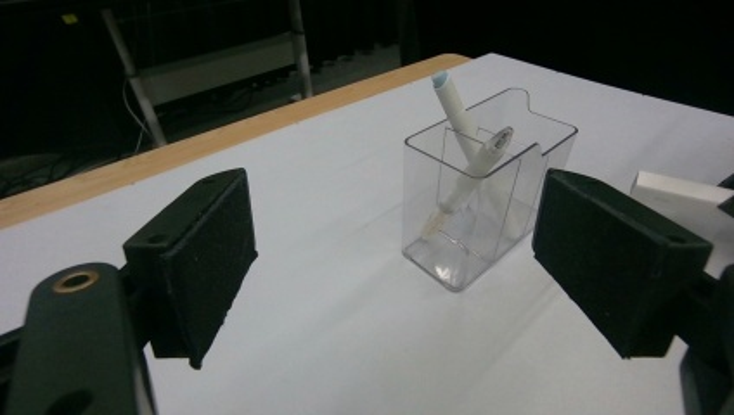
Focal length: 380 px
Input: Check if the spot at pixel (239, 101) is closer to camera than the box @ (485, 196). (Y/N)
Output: N
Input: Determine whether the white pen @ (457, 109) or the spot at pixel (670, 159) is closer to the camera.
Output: The white pen @ (457, 109)
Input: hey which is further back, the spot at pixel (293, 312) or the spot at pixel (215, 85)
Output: The spot at pixel (215, 85)
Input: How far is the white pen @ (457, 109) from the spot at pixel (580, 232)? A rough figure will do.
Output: 0.18 meters
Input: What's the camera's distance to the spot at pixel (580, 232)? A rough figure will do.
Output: 0.09 meters
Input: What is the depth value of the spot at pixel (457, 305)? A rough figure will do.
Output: 0.27 meters
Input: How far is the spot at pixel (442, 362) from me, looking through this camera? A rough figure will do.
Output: 0.23 meters
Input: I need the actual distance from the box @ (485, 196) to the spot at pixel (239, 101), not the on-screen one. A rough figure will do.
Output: 2.31 meters
